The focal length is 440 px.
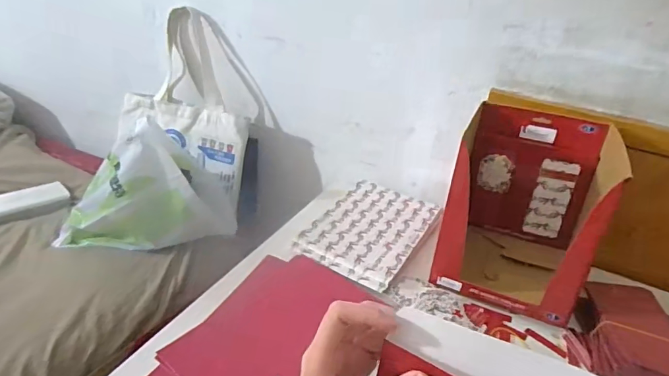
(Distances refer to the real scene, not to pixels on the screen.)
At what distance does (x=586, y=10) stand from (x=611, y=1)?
0.033m

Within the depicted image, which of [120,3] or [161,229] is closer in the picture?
[161,229]

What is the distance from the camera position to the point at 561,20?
707mm

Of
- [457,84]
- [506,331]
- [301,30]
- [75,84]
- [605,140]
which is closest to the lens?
[506,331]

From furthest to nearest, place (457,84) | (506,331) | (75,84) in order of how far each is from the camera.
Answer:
1. (75,84)
2. (457,84)
3. (506,331)

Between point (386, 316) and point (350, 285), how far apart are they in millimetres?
384

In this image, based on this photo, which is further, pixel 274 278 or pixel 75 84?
pixel 75 84

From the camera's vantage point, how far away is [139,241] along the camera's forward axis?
854 mm

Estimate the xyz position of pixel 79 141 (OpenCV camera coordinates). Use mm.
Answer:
(-862, -157, 1500)

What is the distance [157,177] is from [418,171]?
0.505 m

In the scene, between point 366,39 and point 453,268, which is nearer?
point 453,268

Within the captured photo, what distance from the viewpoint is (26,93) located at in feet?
4.438

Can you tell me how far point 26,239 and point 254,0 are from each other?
66.3 cm

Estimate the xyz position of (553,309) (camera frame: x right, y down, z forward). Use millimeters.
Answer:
(302, 166, 606)

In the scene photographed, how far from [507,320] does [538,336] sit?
45 millimetres

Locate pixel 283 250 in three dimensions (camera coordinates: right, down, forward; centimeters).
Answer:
(-8.2, 10.1, 71.3)

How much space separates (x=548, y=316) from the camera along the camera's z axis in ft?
2.027

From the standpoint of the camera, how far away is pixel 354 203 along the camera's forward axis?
33.46 inches

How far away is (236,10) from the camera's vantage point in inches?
38.56

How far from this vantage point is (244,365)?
555 millimetres

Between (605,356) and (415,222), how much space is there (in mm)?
352

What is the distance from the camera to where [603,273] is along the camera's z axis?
2.538 feet

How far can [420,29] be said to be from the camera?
32.60 inches
